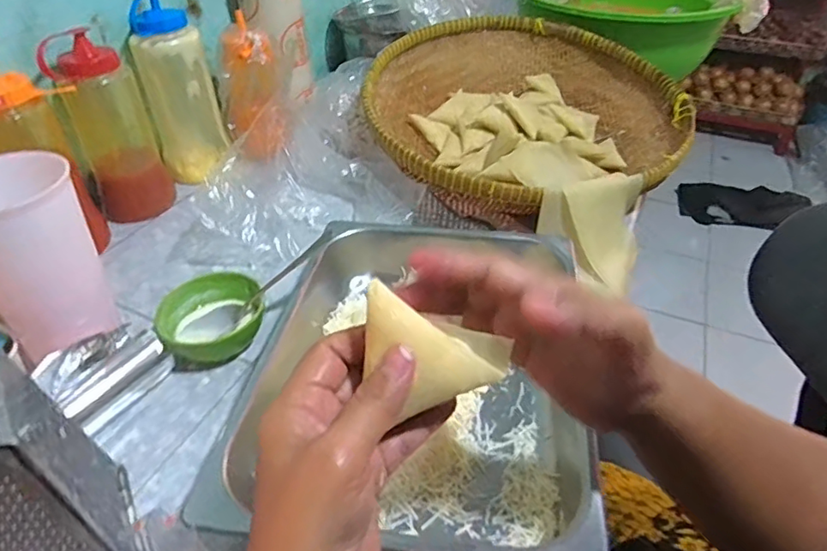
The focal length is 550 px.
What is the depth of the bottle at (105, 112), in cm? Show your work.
Endpoints: (67, 30), (153, 218)
Real size ≈ 24.4 cm
Size in pixels = √((153 − 67)² + (218 − 30)²) = 207 px
Depth = focal length × real size ÷ size in pixels = 550 × 24.4 ÷ 207 = 64.8 cm
